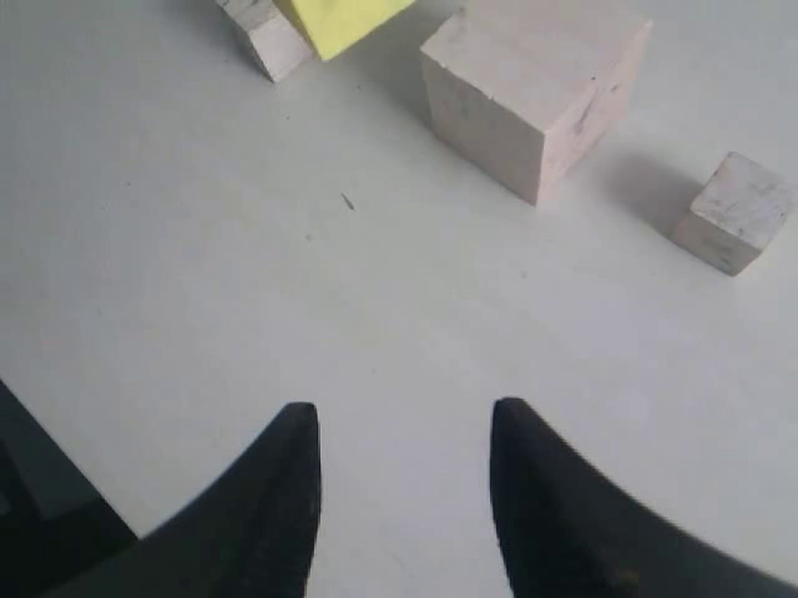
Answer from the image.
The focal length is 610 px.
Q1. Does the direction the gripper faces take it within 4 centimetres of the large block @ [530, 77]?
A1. No

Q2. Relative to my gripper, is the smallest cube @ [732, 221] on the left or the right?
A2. Right

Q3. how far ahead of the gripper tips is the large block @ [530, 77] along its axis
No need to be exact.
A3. 0.21 metres

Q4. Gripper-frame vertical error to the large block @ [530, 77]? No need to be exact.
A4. Up by 0.06 metres

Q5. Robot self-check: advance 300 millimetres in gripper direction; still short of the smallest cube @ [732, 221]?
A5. No

